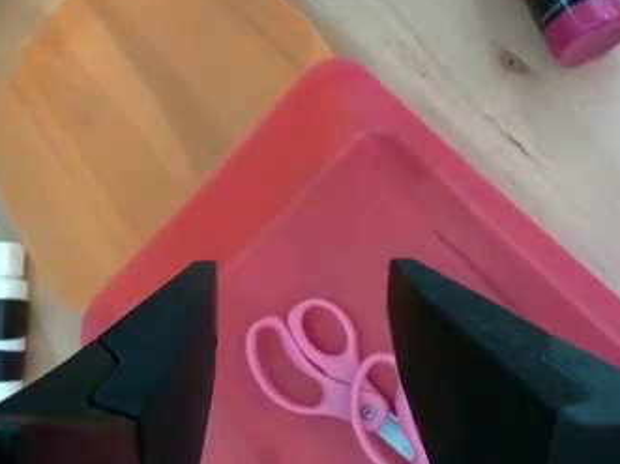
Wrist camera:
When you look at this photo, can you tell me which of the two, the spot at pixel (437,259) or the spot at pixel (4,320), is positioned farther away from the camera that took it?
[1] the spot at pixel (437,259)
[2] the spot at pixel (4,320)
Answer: [2] the spot at pixel (4,320)
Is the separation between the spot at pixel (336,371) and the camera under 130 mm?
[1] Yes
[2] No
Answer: [2] No
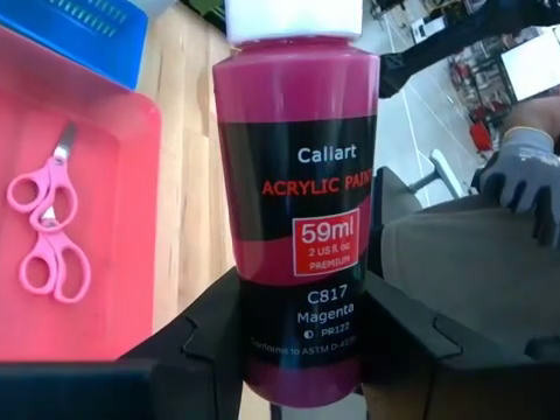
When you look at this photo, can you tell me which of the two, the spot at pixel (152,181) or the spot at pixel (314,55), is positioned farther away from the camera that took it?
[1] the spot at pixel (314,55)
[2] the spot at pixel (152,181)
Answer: [2] the spot at pixel (152,181)
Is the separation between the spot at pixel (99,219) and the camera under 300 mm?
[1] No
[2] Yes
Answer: [1] No
